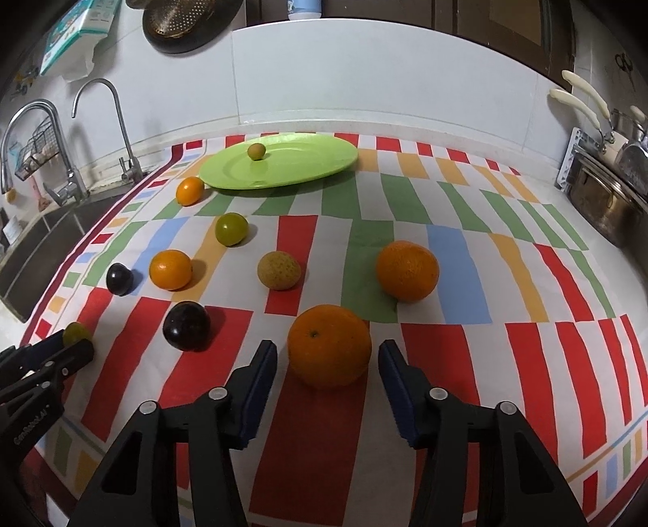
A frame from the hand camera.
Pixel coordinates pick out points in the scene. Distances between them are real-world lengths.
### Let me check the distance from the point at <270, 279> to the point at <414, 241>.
It comes to 4.9 inches.

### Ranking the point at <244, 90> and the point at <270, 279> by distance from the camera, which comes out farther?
The point at <244, 90> sits farther back.

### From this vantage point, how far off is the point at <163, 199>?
10.9 inches, roughly.

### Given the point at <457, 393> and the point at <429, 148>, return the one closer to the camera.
The point at <457, 393> is closer.

